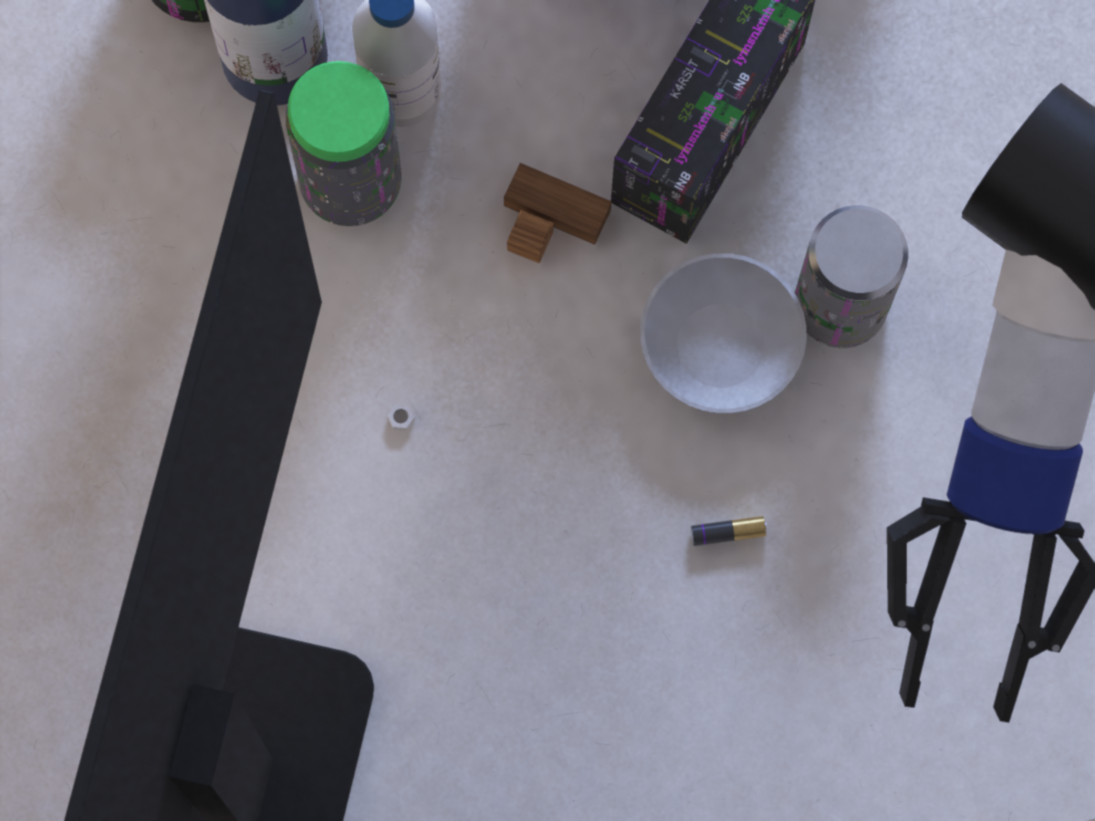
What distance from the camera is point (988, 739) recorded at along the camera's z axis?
6.601ft

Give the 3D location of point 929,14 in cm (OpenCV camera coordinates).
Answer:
(27.4, -28.4, 214.6)

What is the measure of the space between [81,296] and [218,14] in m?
0.236

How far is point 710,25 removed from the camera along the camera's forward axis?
80.31 inches

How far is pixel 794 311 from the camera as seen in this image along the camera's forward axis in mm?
2056

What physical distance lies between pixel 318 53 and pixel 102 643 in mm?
435

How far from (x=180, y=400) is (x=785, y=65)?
707 mm

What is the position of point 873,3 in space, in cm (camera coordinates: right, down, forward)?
(23.4, -29.2, 214.8)

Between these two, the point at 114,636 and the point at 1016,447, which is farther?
the point at 1016,447

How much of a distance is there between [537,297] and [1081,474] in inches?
15.57

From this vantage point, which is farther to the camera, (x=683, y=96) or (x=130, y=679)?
(x=683, y=96)

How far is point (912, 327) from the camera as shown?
208.6 centimetres

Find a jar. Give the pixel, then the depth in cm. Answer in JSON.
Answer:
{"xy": [344, 143], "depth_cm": 196.4}

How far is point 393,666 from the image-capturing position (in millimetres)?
2022

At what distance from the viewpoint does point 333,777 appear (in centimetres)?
199.3

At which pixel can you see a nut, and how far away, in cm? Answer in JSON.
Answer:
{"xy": [401, 410], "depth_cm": 206.3}

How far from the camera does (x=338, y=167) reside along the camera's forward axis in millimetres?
1980

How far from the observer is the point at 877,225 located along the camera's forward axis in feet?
6.483
